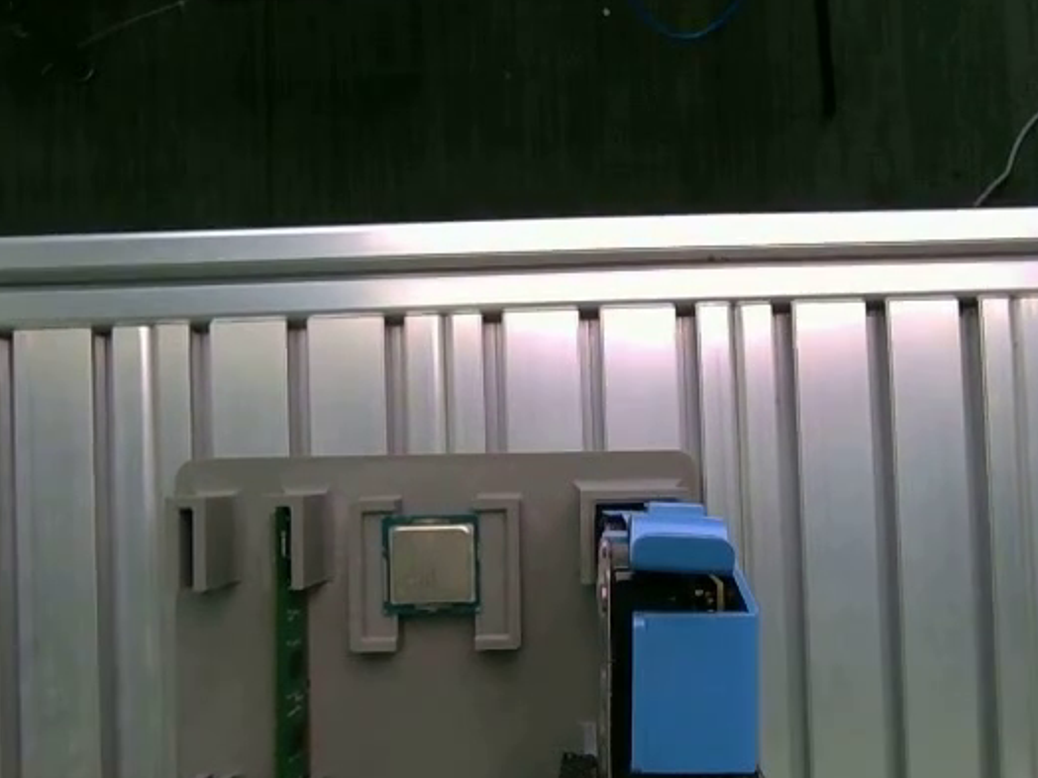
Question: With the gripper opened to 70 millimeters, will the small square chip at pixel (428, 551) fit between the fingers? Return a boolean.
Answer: True

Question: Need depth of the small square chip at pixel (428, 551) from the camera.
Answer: 11.6 inches

